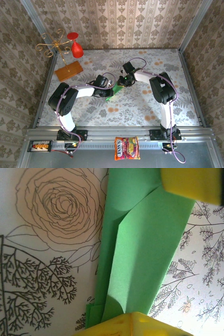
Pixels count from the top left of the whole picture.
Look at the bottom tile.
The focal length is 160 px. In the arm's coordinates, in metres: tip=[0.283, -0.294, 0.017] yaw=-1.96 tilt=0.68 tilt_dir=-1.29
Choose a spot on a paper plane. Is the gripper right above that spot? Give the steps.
Paper plane: at (143, 255)
Going straight down, the gripper lands at: (129, 318)
Error right in the picture ≈ 0.006 m
Error up in the picture ≈ 0.038 m
Picture right, in the arm's axes = (cos(yaw), sin(yaw)) = (cos(-1.96), sin(-1.96)) = (-0.379, -0.925)
Picture up, in the arm's axes = (-sin(yaw), cos(yaw)) = (0.925, -0.379)
Move = error right × picture right + error up × picture up = 0.006 × (-0.379, -0.925) + 0.038 × (0.925, -0.379) = (0.033, -0.020) m
Goal = tip + move = (0.283, -0.294) + (0.033, -0.020) = (0.316, -0.314) m
Length of the move = √(0.033² + (-0.020)²) = 0.039 m
Lined up (within 0.02 m)? 0.039 ≥ 0.02, so no
